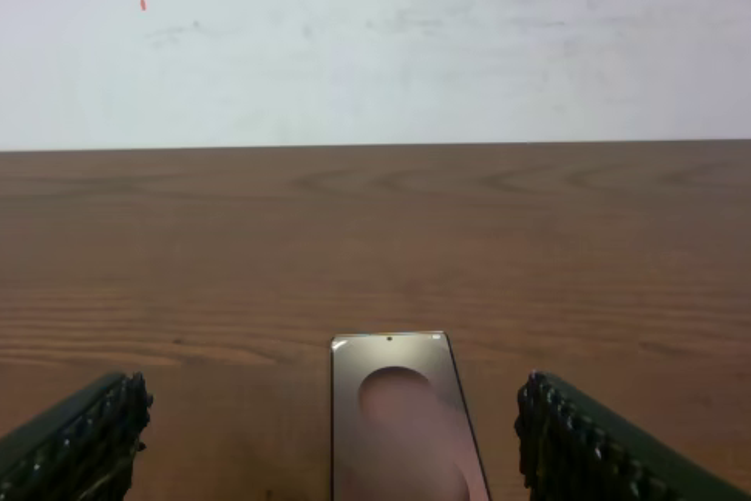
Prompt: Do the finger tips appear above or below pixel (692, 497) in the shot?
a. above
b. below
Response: a.

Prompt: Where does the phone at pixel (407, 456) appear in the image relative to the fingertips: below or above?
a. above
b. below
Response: b.

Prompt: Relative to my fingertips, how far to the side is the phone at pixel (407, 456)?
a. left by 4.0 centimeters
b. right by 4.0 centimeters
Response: b.

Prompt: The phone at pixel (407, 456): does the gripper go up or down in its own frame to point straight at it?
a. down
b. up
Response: a.

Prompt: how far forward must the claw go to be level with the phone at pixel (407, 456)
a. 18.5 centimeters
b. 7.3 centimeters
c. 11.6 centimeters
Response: c.

